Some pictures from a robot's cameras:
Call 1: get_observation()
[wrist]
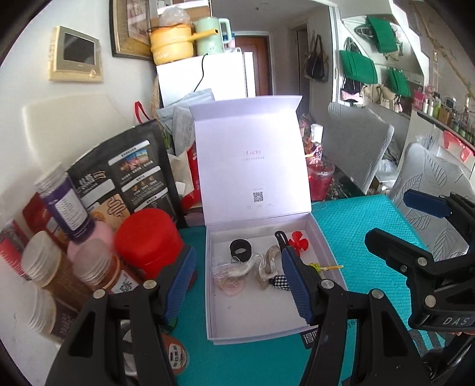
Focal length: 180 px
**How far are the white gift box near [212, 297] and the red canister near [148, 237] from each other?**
147 millimetres.

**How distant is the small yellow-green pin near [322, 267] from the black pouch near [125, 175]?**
385 millimetres.

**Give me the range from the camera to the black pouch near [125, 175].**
277 millimetres.

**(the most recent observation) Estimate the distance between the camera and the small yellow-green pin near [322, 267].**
281 millimetres.

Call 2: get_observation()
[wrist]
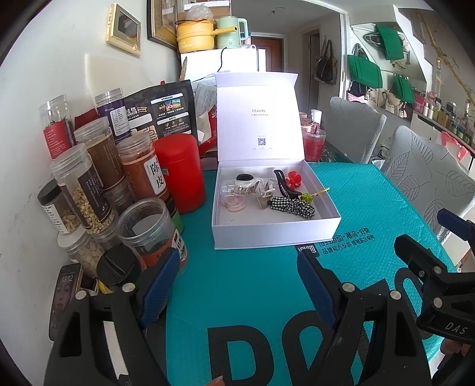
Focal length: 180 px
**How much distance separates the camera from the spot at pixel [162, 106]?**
359 millimetres.

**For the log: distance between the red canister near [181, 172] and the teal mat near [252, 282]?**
226 millimetres.

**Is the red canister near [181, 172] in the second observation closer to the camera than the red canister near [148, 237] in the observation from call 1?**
No.

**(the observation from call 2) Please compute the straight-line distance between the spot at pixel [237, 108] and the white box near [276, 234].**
339 millimetres.

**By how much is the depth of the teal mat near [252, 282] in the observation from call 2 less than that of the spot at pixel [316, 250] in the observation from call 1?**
74 millimetres.

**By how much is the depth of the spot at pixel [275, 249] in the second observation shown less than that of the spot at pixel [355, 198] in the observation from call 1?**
135 millimetres.

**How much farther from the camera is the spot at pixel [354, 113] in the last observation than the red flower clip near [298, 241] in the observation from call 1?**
421 millimetres.

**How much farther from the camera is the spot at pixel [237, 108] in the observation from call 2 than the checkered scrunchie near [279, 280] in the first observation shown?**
148 millimetres.

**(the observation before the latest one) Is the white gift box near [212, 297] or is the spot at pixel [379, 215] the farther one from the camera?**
The spot at pixel [379, 215].

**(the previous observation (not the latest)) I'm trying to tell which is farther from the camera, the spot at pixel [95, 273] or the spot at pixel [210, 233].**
The spot at pixel [210, 233].

